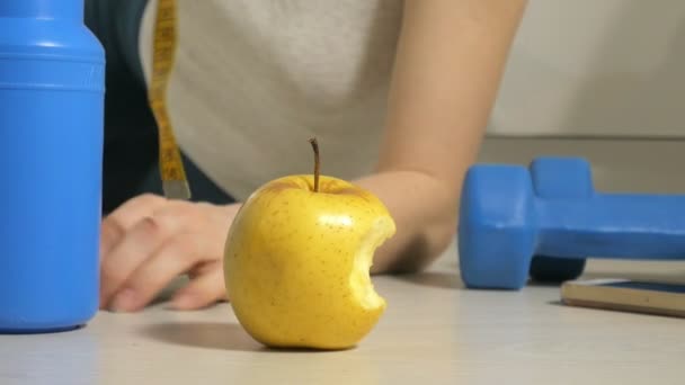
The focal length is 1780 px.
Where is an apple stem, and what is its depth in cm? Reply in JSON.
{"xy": [316, 162], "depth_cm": 81.1}
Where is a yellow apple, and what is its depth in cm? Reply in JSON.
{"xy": [305, 261], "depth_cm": 79.3}
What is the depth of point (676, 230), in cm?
105.3
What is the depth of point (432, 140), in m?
1.111
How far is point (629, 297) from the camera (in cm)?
95.9
